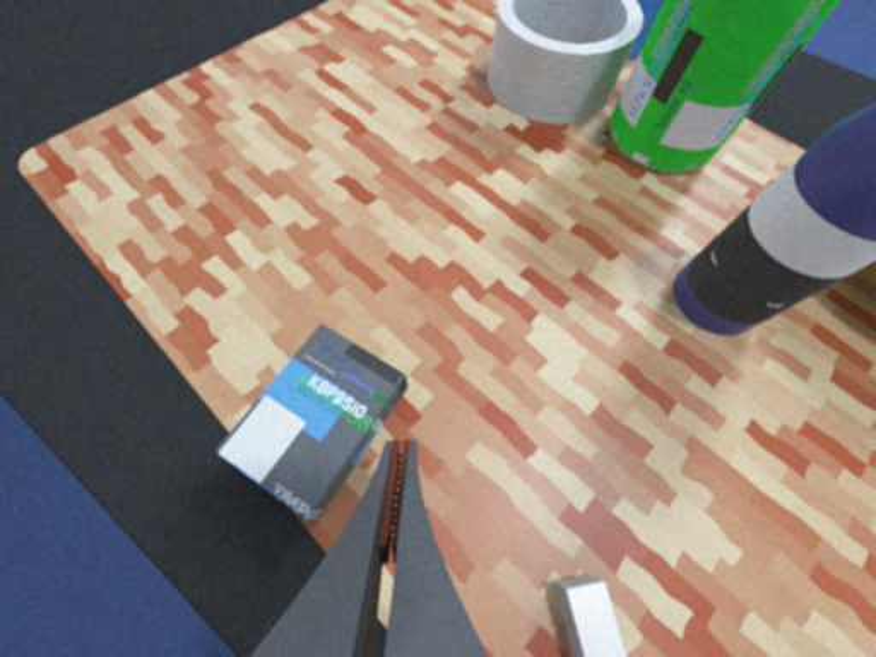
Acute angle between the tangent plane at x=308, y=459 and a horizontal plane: 0 degrees
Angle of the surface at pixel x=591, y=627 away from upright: 90 degrees
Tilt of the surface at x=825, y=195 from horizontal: 90 degrees
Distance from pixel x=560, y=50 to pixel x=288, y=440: 26.6 cm
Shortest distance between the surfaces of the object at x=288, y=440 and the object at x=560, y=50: 21.1 cm
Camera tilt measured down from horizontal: 65 degrees
